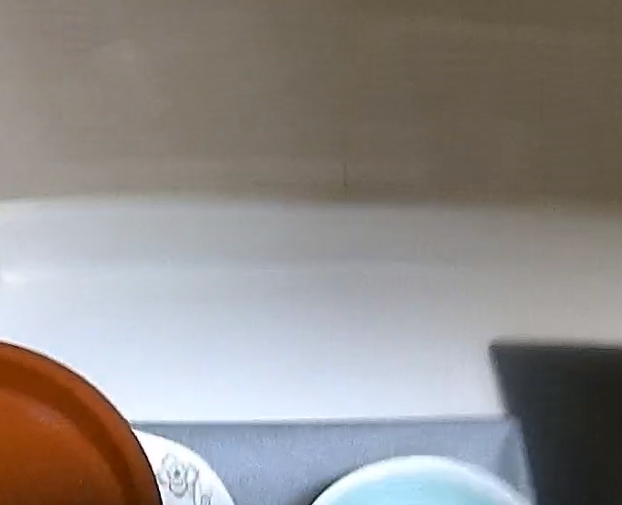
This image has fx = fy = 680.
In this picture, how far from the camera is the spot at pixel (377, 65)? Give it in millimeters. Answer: around 412 mm
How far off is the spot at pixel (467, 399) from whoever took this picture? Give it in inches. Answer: around 15 in
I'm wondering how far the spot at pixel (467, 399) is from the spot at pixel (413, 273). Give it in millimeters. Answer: around 116 mm
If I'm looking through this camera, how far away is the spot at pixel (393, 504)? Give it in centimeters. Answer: around 29 cm
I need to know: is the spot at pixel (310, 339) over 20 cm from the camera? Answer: yes
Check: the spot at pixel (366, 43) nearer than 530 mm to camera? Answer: yes
